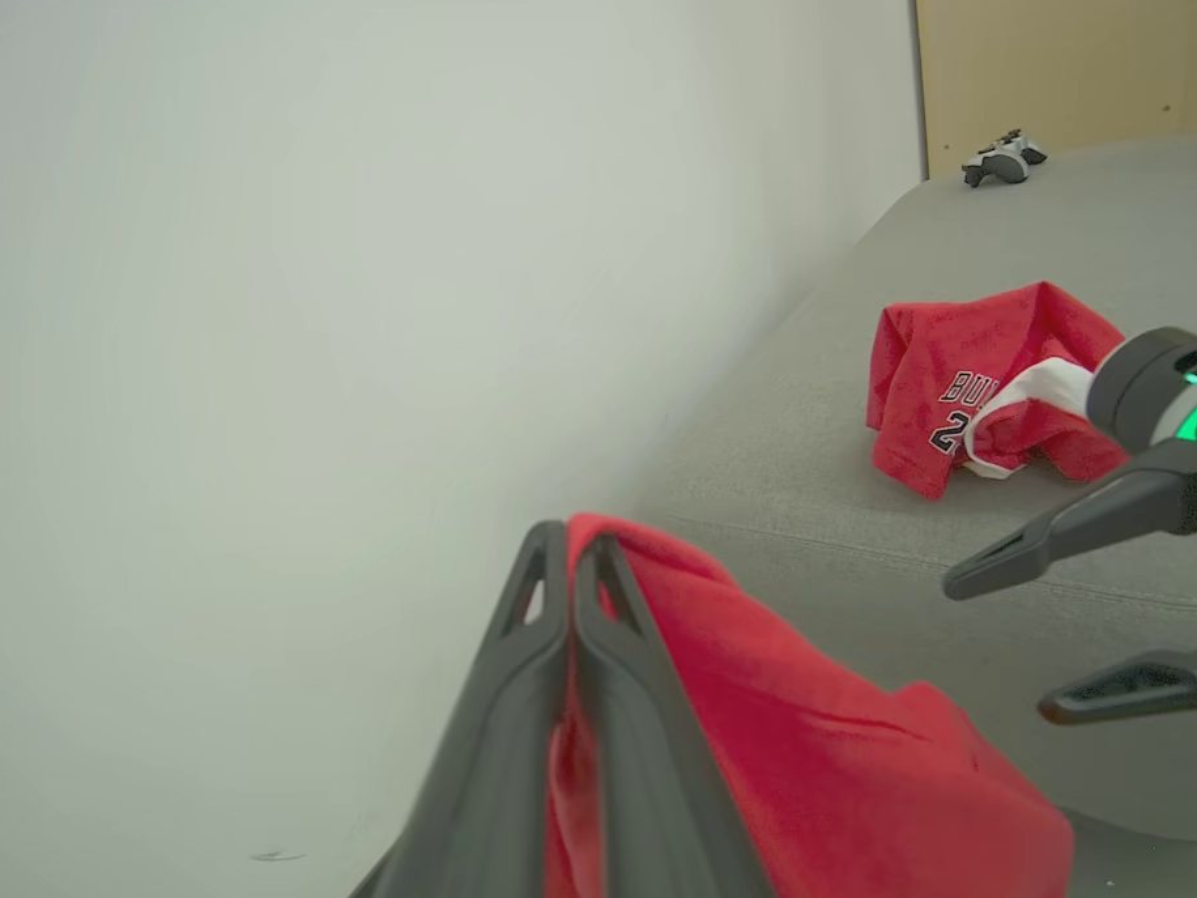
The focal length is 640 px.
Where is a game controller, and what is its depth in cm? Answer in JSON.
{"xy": [1008, 161], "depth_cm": 116.8}
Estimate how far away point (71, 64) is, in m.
0.496
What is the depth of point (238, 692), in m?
0.679
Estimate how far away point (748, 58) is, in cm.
118.9
